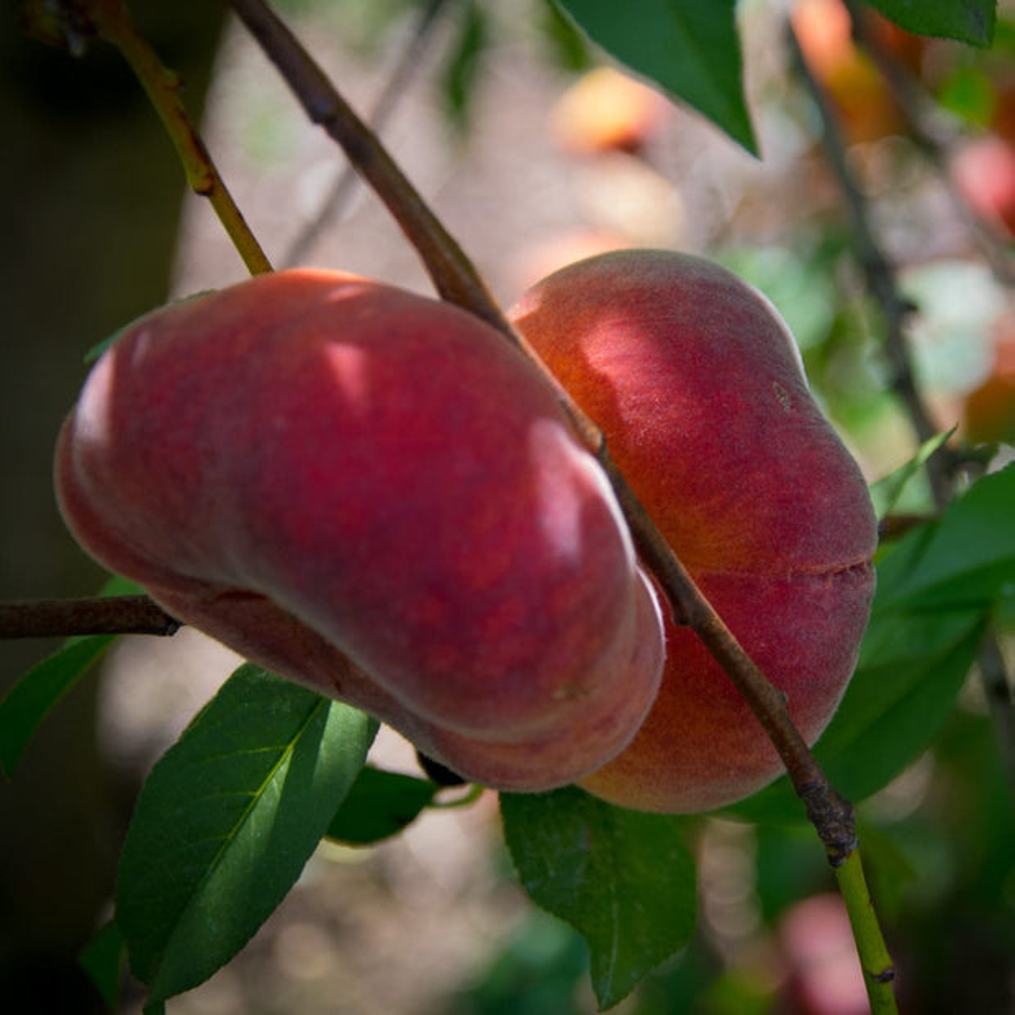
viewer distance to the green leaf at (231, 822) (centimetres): 23.6
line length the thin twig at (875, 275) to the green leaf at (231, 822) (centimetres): 19.3
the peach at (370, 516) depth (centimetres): 17.5
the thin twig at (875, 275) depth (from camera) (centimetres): 37.1
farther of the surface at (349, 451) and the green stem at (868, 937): green stem at (868, 937)
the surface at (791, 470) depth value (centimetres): 21.4
